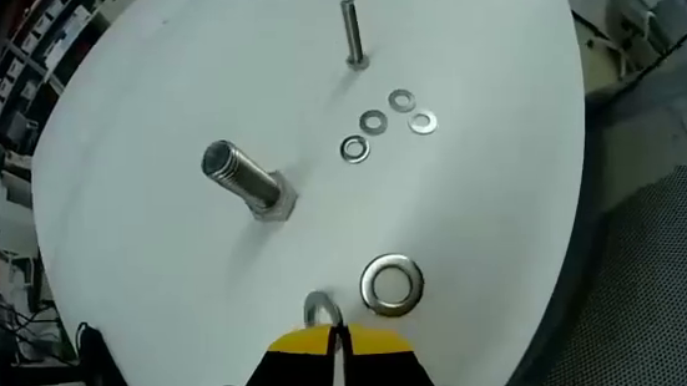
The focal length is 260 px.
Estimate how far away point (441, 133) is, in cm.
16.4
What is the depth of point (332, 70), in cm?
19.5
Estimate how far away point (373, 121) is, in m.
0.18
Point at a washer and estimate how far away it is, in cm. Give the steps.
Location: (388, 260)
Endpoints: (360, 285), (423, 285)
Apparent span = 423 − 360 = 63 px
True span ≈ 3.7 cm
Distance from the camera = focal length × true span ÷ apparent span = 260 × 3.7 ÷ 63 = 15.3 cm
